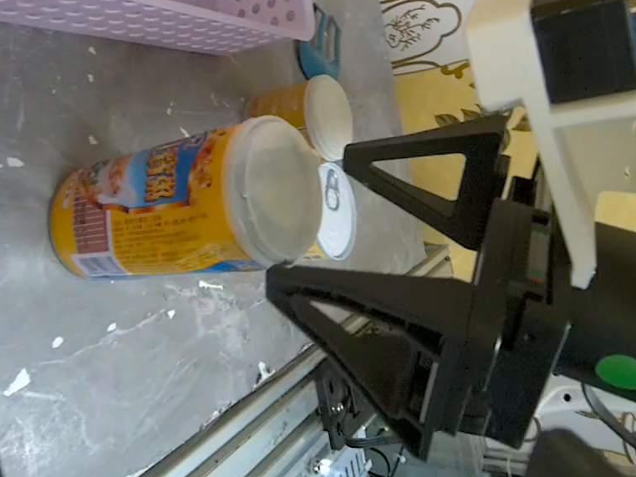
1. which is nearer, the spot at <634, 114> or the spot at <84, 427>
spot at <634, 114>
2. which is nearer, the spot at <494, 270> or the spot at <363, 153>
spot at <494, 270>
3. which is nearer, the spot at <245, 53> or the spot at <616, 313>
spot at <616, 313>
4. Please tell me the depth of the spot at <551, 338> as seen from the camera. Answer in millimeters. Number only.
186
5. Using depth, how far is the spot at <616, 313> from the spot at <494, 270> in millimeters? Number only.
44
